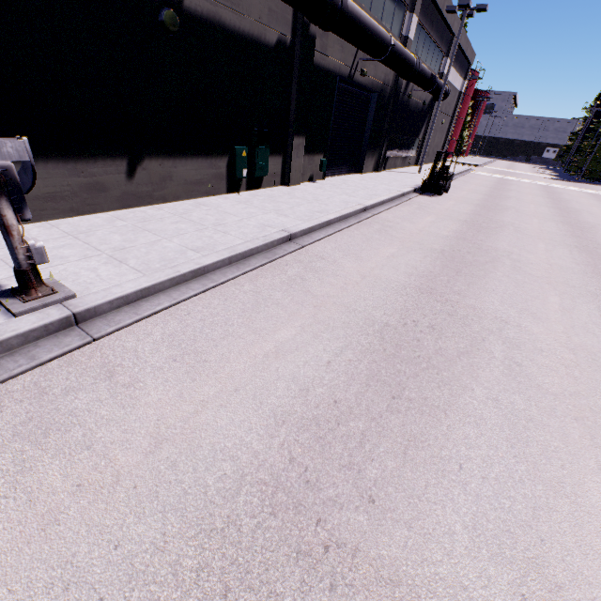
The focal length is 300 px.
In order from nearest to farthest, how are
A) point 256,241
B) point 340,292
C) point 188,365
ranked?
point 188,365 < point 340,292 < point 256,241

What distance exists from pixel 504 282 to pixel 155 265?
7724 mm

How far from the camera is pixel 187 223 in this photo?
24.7 ft

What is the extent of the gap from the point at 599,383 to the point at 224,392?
5.25 metres

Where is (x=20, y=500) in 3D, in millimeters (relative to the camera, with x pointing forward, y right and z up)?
(2322, -2166, -1549)

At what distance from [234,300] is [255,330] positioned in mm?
925

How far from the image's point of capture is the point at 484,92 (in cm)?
6169

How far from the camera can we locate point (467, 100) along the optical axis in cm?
4788

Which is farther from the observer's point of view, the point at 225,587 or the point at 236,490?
the point at 236,490

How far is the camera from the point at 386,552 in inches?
90.5

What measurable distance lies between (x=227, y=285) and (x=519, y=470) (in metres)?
4.82

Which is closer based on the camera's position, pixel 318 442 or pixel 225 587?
pixel 225 587

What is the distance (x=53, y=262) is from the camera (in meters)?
5.05

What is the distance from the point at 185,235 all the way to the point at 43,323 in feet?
11.8

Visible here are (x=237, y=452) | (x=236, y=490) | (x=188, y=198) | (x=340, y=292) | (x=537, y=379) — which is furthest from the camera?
(x=188, y=198)

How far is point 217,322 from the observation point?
457cm

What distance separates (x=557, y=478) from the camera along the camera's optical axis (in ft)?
9.79

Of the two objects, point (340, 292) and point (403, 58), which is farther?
point (403, 58)

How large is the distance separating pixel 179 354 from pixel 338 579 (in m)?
2.84

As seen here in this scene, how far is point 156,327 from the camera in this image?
4.31m

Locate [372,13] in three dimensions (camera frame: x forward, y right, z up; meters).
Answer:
(14.34, 3.43, 13.69)

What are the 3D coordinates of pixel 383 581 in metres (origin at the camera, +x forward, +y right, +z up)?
(2.15, 0.59, -2.01)

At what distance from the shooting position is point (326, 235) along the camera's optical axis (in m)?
8.58
